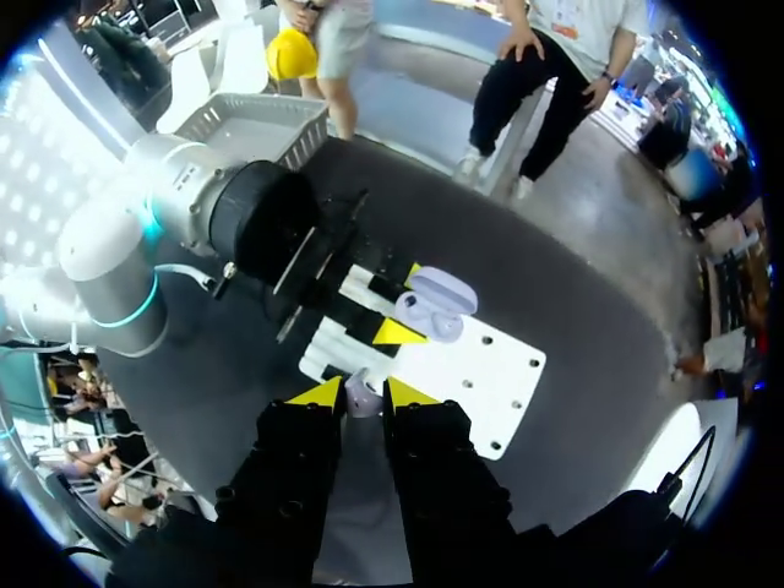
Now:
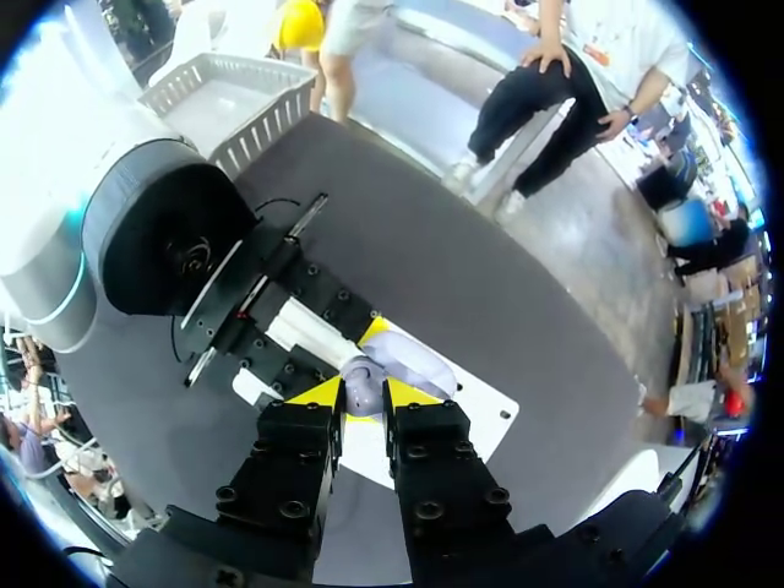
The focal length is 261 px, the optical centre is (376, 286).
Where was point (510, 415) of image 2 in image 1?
[539, 363]
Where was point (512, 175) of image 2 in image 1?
[516, 161]
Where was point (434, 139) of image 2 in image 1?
[437, 140]
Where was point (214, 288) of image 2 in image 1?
[296, 265]
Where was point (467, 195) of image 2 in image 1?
[478, 188]
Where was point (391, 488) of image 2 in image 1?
hidden
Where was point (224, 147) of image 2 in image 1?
hidden
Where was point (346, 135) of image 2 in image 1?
[360, 150]
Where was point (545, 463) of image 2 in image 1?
[581, 410]
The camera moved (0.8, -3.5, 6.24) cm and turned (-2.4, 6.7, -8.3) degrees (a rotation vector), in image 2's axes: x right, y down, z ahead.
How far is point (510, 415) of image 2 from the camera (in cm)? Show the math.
In image 1: (539, 363)
Lens distortion: too large to triangulate
Estimated depth ≈ 24.8 cm
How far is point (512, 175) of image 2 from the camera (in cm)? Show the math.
In image 1: (516, 161)
Lens distortion: too large to triangulate
Estimated depth ≈ 117.4 cm
